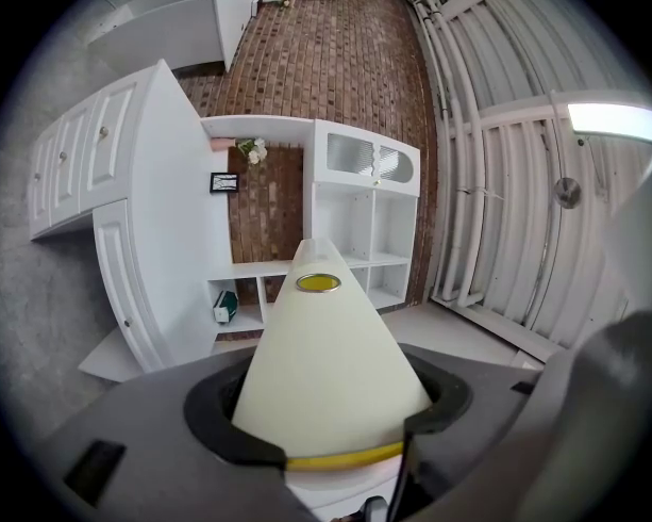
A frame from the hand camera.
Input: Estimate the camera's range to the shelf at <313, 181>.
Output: 71.2 centimeters
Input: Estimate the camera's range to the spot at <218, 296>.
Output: 79.2 centimeters
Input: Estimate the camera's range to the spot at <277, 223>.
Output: 102.4 centimeters
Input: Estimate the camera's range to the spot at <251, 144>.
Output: 72.5 centimeters
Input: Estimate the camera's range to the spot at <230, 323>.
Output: 79.6 centimeters
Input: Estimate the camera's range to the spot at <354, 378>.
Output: 6.3 centimeters
